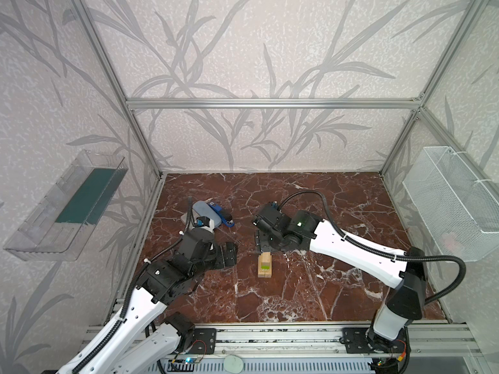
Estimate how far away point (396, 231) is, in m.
1.024
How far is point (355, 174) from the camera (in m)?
1.245
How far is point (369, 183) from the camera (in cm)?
119.8
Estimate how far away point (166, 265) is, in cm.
50.7
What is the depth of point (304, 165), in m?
1.261
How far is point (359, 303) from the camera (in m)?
0.834
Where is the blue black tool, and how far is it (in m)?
(226, 217), 1.012 m
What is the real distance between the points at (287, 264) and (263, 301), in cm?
16.7
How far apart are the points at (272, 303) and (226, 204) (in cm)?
48.2
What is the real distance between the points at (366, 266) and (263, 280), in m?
0.486
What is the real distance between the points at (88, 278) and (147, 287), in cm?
47.9
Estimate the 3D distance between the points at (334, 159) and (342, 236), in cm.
82.3
